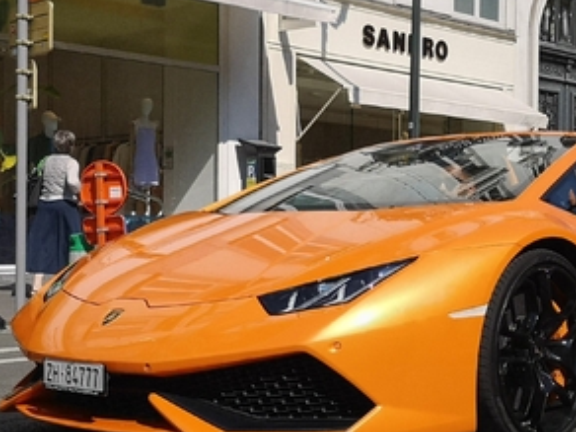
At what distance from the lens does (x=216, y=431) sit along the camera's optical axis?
3534 millimetres

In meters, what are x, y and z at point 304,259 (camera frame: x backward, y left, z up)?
(-3.88, -0.05, -0.14)

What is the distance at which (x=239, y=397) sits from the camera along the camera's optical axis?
11.8 ft

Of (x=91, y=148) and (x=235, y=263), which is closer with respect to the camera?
(x=235, y=263)

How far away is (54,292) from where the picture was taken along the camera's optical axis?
14.7ft

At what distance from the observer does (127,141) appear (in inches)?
652

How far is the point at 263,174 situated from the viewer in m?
17.1

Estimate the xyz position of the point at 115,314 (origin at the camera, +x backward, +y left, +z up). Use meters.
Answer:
(-3.93, 0.55, -0.32)

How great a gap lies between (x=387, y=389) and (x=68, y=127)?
41.8 feet

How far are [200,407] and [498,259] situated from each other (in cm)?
109

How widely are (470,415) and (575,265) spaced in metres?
0.81

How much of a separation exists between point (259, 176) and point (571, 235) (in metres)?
12.8

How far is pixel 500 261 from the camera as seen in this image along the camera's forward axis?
392cm

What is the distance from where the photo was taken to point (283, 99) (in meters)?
17.7

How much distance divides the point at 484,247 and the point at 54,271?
25.6 feet

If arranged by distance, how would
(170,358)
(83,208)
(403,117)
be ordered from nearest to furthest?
(170,358) → (83,208) → (403,117)

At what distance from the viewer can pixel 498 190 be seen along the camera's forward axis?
4.54 metres

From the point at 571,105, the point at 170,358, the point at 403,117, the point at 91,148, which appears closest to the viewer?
the point at 170,358

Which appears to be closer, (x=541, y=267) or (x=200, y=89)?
(x=541, y=267)

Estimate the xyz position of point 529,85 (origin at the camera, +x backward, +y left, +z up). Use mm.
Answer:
(-21640, -4380, 2368)

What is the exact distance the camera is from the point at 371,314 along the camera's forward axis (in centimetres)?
359

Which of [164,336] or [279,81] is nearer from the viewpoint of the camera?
[164,336]

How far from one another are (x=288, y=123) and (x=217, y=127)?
4.12 feet
